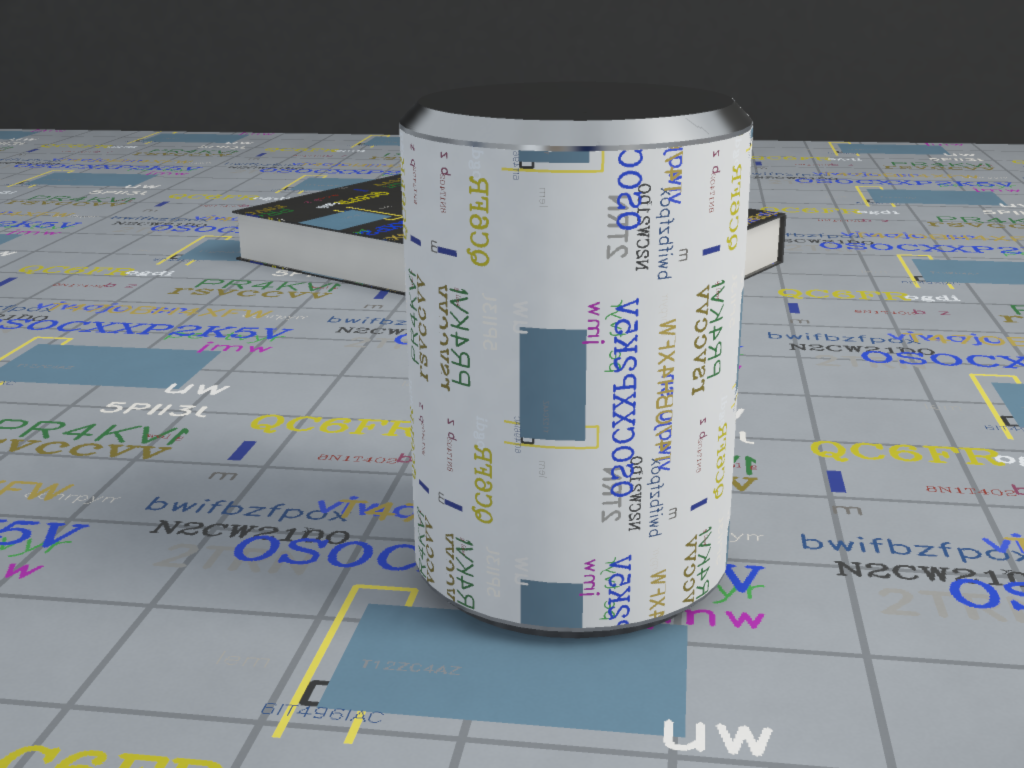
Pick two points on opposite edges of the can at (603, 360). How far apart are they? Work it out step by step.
True size ≈ 7.0 cm
Opposite edges: (408, 360), (738, 360)
Size in pixels = 738 − 408 = 330 px
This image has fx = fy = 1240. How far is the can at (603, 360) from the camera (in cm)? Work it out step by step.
Depth = focal length × true size ÷ size in pixels = 1240 × 7.0 ÷ 330 = 26.3 cm
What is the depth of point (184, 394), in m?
0.411
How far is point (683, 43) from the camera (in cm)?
89.6
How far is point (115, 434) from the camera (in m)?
0.378
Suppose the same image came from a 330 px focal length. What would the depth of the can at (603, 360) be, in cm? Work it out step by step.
Depth = focal length × true size ÷ size in pixels = 330 × 7.0 ÷ 330 = 7.0 cm
